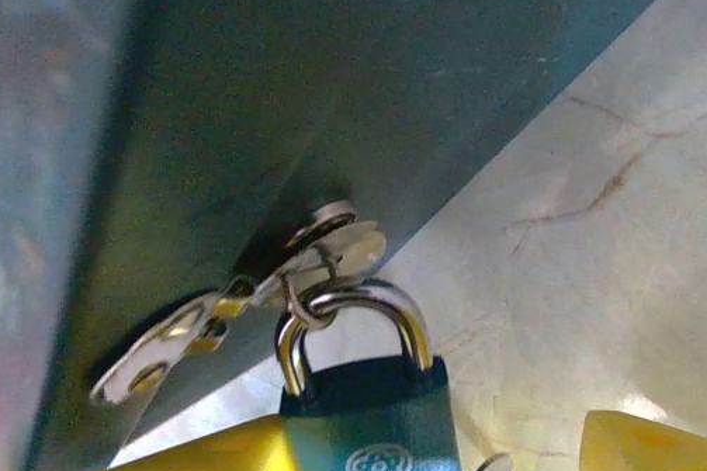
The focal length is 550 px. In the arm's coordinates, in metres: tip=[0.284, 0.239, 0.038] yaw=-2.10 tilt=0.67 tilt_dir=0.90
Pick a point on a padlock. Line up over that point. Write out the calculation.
Padlock: at (366, 440)
Where the gripper would land: (440, 440)
Error right in the picture ≈ -0.004 m
Error up in the picture ≈ 0.007 m
Picture right, in the arm's axes = (cos(yaw), sin(yaw)) = (cos(-2.10), sin(-2.10)) = (-0.505, -0.863)
Picture up, in the arm's axes = (-sin(yaw), cos(yaw)) = (0.863, -0.505)
Move = error right × picture right + error up × picture up = -0.004 × (-0.505, -0.863) + 0.007 × (0.863, -0.505) = (0.008, 0.000) m
New position = tip + move = (0.284, 0.239) + (0.008, 0.000) = (0.292, 0.239) m
Distance to move = √(0.008² + 0.000²) = 0.008 m
Lined up to begin with (within 0.02 m)? 0.008 < 0.02, so yes
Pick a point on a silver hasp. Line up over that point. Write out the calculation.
Silver hasp: at (318, 241)
Where the gripper would land: (440, 440)
Error right in the picture ≈ -0.009 m
Error up in the picture ≈ 0.039 m
Picture right, in the arm's axes = (cos(yaw), sin(yaw)) = (cos(-2.10), sin(-2.10)) = (-0.505, -0.863)
Picture up, in the arm's axes = (-sin(yaw), cos(yaw)) = (0.863, -0.505)
Move = error right × picture right + error up × picture up = -0.009 × (-0.505, -0.863) + 0.039 × (0.863, -0.505) = (0.038, -0.012) m
New position = tip + move = (0.284, 0.239) + (0.038, -0.012) = (0.322, 0.227) m
Distance to move = √(0.038² + (-0.012)²) = 0.040 m
Lined up to begin with (within 0.02 m)? 0.040 ≥ 0.02, so no
